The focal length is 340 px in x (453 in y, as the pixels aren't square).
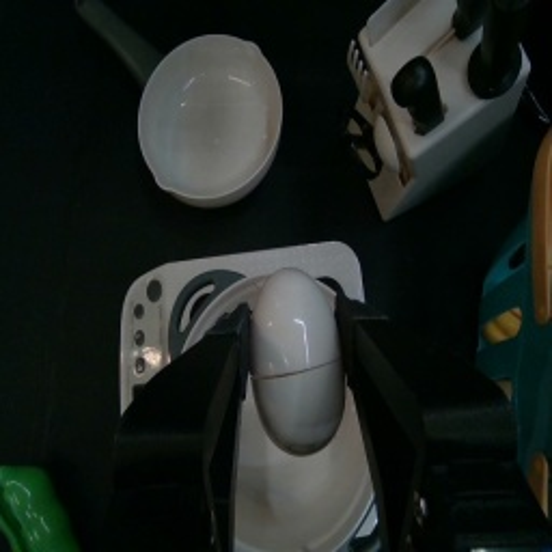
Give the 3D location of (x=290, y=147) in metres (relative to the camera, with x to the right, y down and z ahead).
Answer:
(0.011, -0.087, 0.311)

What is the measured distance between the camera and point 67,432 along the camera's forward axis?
0.853ft

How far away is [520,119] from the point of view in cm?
31.5

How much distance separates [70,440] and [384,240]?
0.918 feet

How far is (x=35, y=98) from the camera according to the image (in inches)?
12.90

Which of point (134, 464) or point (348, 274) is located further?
point (348, 274)

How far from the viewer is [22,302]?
282 mm

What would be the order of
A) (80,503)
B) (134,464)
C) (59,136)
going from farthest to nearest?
(59,136), (80,503), (134,464)

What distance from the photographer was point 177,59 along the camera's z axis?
1.002 feet

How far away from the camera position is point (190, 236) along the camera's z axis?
11.57 inches

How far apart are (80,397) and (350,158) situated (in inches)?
10.72

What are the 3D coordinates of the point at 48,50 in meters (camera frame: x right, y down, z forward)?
(-0.232, -0.170, 0.339)

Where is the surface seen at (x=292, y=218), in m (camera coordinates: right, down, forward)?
(0.013, -0.036, 0.296)

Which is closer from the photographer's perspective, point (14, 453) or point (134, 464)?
point (134, 464)

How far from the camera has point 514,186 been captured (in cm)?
30.1

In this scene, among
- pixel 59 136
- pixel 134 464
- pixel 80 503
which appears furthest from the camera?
pixel 59 136

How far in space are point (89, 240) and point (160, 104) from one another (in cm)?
11.0

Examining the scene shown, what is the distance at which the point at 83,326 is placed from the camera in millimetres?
278

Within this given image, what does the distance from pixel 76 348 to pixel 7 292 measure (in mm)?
74

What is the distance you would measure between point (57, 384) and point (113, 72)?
226mm

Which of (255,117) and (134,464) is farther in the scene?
(255,117)

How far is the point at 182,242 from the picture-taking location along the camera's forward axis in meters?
0.293
